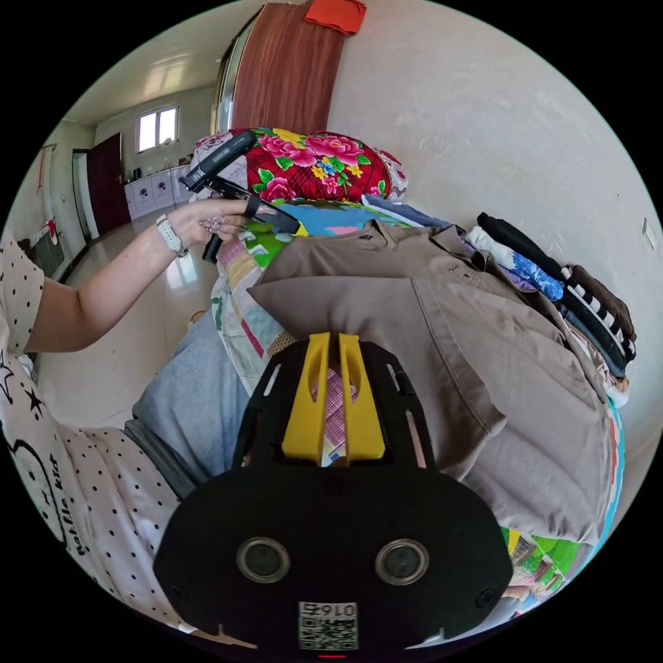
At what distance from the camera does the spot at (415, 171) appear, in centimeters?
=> 91.8 centimeters, roughly.
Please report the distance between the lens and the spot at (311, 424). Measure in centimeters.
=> Somewhere near 6.7 centimeters.
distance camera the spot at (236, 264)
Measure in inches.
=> I'd estimate 15.4 inches.
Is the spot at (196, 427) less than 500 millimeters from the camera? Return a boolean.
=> true
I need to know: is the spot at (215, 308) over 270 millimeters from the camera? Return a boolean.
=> true
